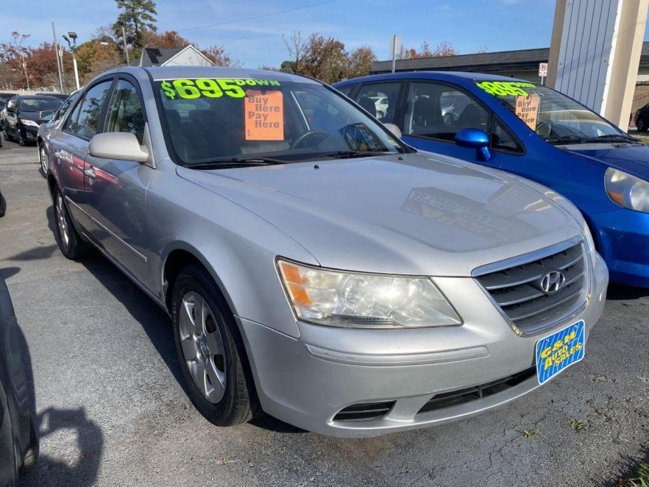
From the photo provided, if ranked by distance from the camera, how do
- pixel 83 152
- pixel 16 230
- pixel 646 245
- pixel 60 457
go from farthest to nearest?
pixel 16 230, pixel 83 152, pixel 646 245, pixel 60 457

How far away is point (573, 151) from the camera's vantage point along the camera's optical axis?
12.0 feet

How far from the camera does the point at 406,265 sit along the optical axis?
5.77ft

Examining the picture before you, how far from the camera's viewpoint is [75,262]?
15.3 ft

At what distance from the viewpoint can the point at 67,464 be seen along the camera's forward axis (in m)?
2.09

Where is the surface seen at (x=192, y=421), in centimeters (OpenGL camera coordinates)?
(-61, -82, -235)

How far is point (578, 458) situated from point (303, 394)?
47.6 inches

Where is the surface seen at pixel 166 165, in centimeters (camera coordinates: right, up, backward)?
(-80, 39, -257)

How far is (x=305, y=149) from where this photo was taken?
297cm

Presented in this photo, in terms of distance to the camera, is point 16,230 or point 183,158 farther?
point 16,230

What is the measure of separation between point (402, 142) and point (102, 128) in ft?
6.85

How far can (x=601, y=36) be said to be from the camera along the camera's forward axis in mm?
8125

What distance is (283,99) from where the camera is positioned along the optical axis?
322 cm

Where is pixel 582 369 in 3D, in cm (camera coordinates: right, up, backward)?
(139, -68, -277)

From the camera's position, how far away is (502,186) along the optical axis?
2.61 meters

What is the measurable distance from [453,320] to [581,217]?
1239mm

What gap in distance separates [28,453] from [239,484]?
30.7 inches

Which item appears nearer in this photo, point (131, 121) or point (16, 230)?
point (131, 121)

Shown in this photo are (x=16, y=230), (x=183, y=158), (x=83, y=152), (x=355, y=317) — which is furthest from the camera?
(x=16, y=230)

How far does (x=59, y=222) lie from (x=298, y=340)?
151 inches

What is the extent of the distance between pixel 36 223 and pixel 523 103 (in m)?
5.50

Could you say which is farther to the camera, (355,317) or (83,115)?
(83,115)

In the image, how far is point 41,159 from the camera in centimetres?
977
